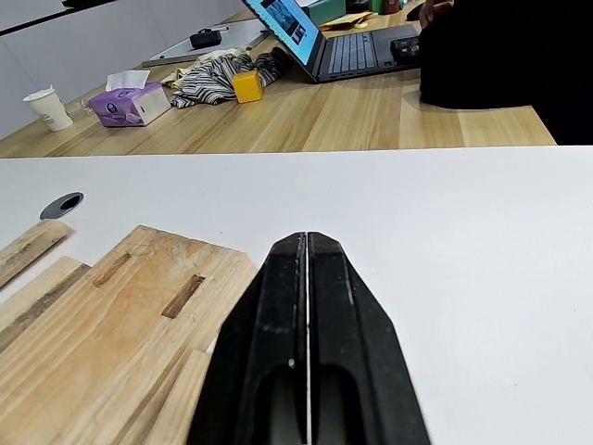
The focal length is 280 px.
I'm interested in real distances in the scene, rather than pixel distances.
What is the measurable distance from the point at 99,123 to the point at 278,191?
2.038ft

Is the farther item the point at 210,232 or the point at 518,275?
the point at 210,232

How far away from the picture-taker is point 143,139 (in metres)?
0.560

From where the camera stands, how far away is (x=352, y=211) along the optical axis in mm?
290

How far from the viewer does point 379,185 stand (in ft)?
1.024

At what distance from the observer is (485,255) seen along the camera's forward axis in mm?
227

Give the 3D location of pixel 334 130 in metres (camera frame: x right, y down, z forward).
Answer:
(0.051, -0.158, 0.433)

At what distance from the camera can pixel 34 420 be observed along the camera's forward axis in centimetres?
16.5

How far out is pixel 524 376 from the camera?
0.163m

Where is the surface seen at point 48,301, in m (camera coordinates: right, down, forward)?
(-0.221, 0.060, 0.245)

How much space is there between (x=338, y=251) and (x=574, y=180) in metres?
0.318

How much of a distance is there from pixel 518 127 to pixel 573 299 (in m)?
0.258

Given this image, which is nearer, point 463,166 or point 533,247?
point 533,247

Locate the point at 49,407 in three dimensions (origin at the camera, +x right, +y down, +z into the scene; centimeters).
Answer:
(-15.4, 10.7, 16.9)

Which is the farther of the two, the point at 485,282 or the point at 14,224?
the point at 14,224

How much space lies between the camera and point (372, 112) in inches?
17.57

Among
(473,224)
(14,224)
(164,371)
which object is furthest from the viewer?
(14,224)

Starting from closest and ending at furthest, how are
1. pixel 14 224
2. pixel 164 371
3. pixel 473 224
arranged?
1. pixel 164 371
2. pixel 473 224
3. pixel 14 224

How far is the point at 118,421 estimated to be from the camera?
16.0 cm

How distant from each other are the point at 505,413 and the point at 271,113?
51.7cm

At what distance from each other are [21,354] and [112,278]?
7.6 centimetres

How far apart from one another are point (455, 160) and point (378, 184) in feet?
0.299

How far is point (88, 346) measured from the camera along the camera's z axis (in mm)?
195
